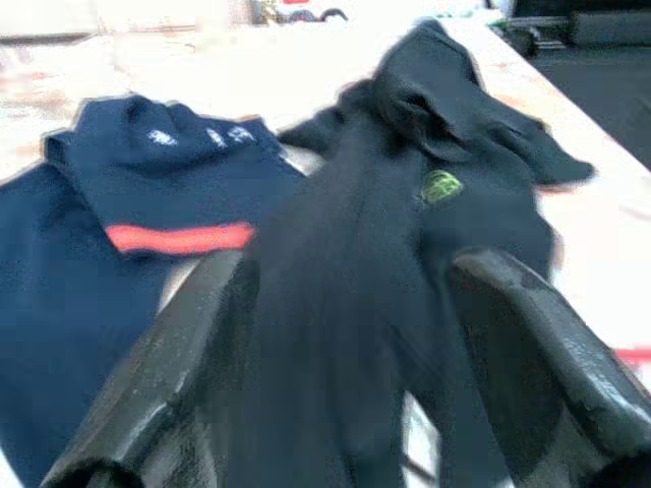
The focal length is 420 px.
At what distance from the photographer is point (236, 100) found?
495 mm

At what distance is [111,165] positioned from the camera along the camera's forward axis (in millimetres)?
279

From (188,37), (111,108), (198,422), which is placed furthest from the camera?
(188,37)

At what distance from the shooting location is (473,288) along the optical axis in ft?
0.291

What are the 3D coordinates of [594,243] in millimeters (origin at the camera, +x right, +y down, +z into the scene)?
(171, -5, 260)

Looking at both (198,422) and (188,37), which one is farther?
(188,37)

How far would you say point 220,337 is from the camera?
6.8 cm

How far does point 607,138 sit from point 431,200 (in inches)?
10.73

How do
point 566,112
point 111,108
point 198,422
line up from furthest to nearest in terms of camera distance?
point 566,112 → point 111,108 → point 198,422

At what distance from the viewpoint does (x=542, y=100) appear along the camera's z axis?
1.604 ft

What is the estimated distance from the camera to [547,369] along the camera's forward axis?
0.062m

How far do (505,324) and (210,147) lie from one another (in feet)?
0.883

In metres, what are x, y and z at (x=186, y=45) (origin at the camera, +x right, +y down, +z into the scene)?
(-0.261, -0.382, 0.751)

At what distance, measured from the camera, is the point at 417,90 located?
286 mm

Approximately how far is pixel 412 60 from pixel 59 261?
282 mm

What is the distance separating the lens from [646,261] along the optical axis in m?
0.247

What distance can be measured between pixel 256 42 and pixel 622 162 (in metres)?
0.654

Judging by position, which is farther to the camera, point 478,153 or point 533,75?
point 533,75

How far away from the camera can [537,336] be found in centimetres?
6.5

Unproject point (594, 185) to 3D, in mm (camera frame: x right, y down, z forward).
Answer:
(212, -52, 321)

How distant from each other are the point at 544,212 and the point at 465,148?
0.072 m

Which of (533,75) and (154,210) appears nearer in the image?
(154,210)
